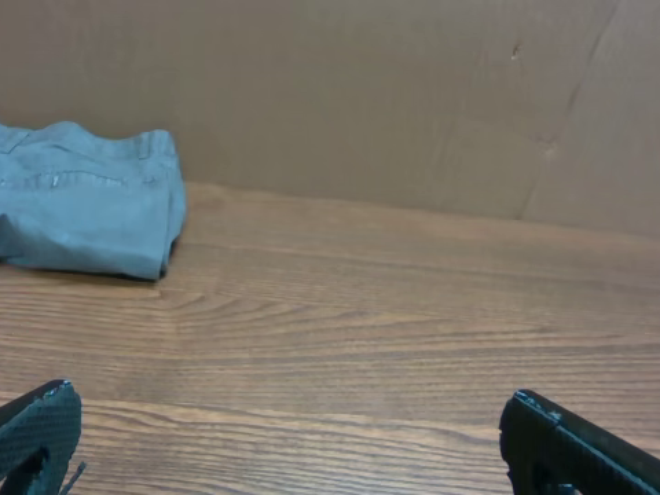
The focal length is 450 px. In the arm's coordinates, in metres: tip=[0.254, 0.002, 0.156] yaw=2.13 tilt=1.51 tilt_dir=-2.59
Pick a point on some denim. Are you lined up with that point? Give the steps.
Denim: pixel (55, 198)
Going straight down, the gripper lands: below the image
Gap right in the image ≈ -0.213 m
Gap up in the image ≈ 0.325 m
Image right, in the arm's axes = (cos(yaw), sin(yaw)) = (cos(2.13), sin(2.13)) = (-0.531, 0.848)
Image up, in the arm's axes = (-sin(yaw), cos(yaw)) = (-0.848, -0.531)
Move = gap right × image right + gap up × image up = -0.213 × (-0.531, 0.848) + 0.325 × (-0.848, -0.531) = (-0.162, -0.353) m
New position = tip + move = (0.254, 0.002) + (-0.162, -0.353) = (0.092, -0.351) m
Distance to move = √((-0.162)² + (-0.353)²) = 0.388 m
Lined up (within 0.02 m)? 0.388 ≥ 0.02, so no
